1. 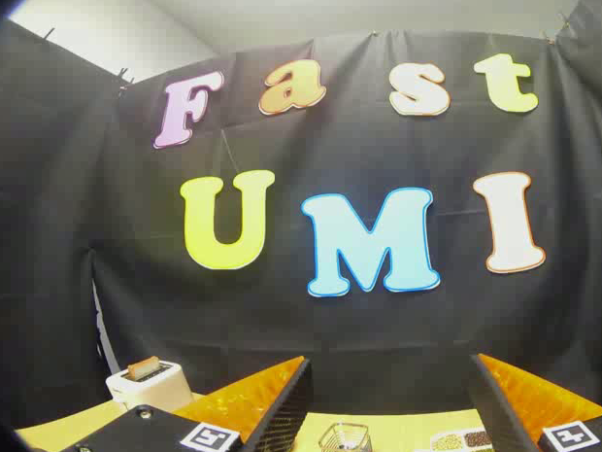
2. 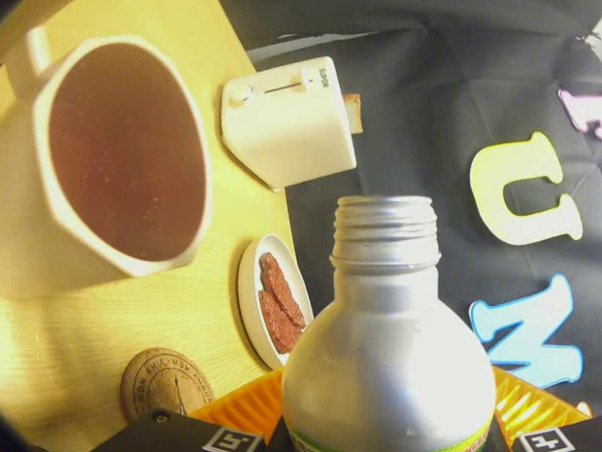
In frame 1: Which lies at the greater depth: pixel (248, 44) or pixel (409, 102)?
pixel (248, 44)
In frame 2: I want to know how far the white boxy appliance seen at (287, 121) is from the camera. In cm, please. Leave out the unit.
36.0
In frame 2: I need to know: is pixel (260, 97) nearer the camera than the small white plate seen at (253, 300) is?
no
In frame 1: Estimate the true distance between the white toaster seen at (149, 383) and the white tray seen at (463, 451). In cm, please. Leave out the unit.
67.2
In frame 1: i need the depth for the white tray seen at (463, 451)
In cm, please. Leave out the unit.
39.0
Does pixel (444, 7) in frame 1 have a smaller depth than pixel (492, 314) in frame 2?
no
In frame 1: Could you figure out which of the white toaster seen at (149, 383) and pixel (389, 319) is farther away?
pixel (389, 319)
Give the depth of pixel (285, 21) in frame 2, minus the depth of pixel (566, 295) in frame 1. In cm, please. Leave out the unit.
20.9
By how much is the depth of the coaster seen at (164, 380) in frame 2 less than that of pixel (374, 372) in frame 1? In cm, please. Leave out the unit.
57.3
